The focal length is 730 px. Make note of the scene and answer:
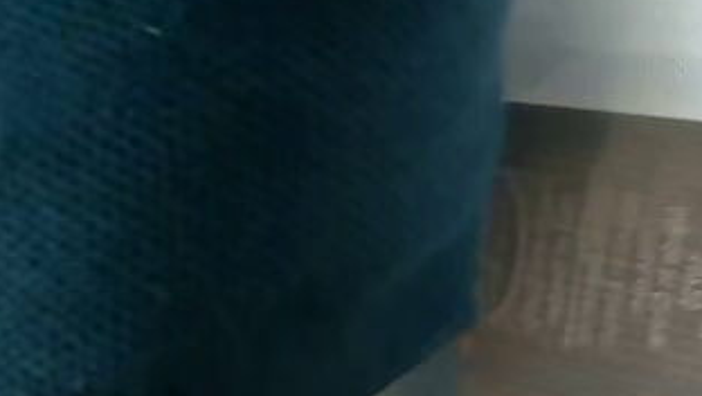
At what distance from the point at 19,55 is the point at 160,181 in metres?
0.02

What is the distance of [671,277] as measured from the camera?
10.4cm

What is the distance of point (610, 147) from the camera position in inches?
4.14

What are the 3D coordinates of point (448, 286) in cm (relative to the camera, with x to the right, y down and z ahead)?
(1.3, 1.1, 9.3)

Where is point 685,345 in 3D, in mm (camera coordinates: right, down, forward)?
(51, 23, 104)

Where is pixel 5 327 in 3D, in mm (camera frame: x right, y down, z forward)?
(-30, 12, 70)

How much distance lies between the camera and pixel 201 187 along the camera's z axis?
2.78 inches

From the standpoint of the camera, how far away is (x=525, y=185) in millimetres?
113

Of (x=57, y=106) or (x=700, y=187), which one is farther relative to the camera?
(x=700, y=187)

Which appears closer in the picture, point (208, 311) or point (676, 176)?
point (208, 311)

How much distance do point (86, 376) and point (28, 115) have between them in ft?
0.08

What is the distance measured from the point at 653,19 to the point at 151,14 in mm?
67

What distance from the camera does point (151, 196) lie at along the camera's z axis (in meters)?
0.07

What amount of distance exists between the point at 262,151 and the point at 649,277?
65mm

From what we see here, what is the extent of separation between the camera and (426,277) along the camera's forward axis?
3.47 inches

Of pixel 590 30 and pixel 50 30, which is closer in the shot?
pixel 50 30

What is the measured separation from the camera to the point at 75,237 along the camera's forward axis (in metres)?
0.07

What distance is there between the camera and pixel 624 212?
106 millimetres

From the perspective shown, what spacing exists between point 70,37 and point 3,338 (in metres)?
0.03

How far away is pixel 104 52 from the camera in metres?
0.07

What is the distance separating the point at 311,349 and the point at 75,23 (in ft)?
0.12
